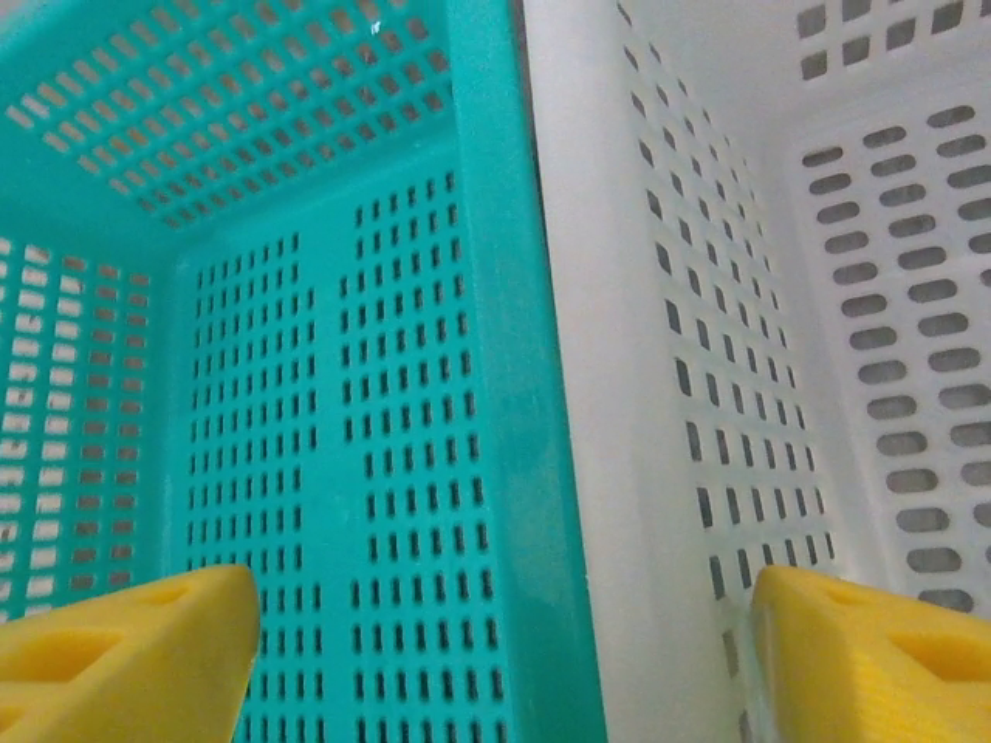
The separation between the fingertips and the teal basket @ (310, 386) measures 17.9 centimetres.
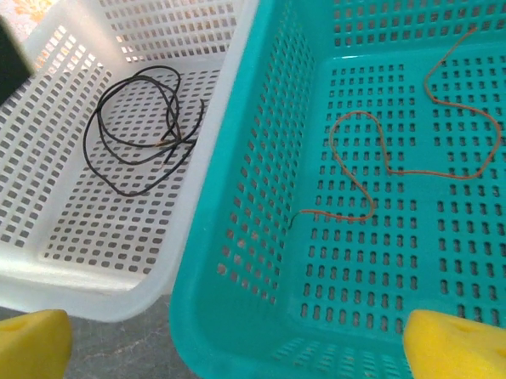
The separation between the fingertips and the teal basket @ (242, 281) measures 11.0 centimetres.
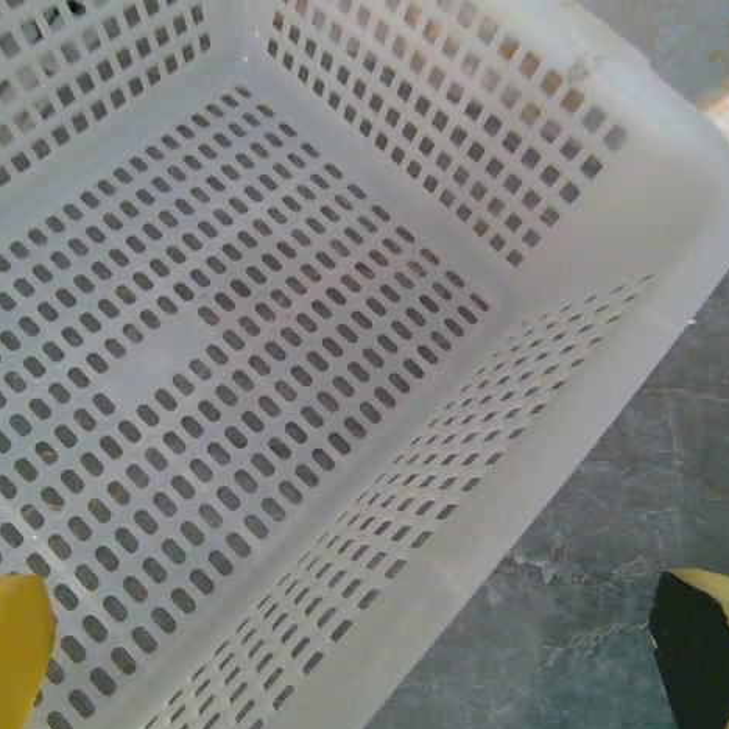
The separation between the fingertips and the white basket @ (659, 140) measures 19.2 centimetres.
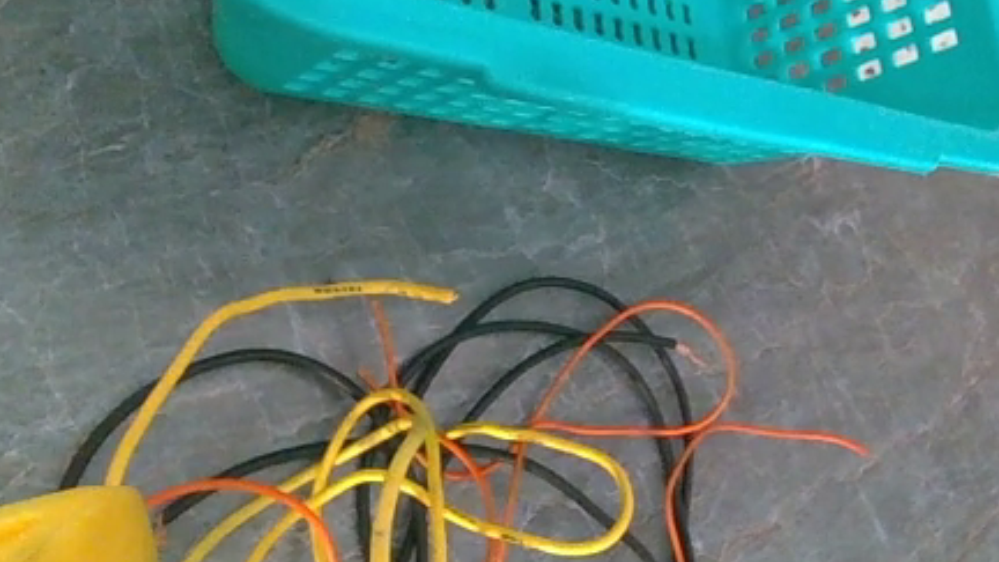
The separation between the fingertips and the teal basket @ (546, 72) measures 10.3 centimetres.
